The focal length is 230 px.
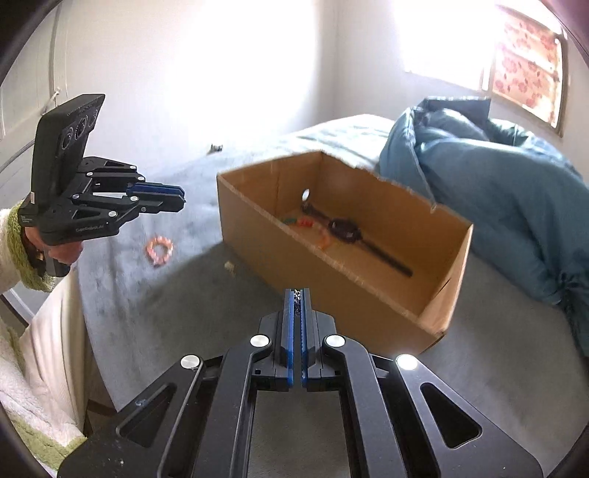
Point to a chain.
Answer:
(296, 299)

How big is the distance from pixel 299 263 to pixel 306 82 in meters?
1.884

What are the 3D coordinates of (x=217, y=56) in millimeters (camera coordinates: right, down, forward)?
(-504, -1127, 954)

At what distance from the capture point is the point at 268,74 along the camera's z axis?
4.189 ft

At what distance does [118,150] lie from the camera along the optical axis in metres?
0.851

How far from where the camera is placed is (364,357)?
69mm

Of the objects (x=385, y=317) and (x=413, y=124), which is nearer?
(x=385, y=317)

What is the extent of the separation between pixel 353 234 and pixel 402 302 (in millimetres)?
140

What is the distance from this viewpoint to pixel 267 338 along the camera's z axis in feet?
0.267

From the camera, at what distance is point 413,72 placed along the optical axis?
1263 mm

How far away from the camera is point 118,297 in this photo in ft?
0.760

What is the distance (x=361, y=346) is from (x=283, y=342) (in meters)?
0.030

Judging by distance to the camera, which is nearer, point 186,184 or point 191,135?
point 186,184

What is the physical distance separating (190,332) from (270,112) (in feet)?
5.445

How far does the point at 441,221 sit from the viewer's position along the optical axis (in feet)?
0.962

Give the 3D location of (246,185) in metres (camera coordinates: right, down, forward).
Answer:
(-0.079, -0.083, 0.314)

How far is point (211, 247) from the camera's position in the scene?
0.329 metres

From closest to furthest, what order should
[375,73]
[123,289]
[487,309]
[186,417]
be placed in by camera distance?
[186,417], [123,289], [487,309], [375,73]
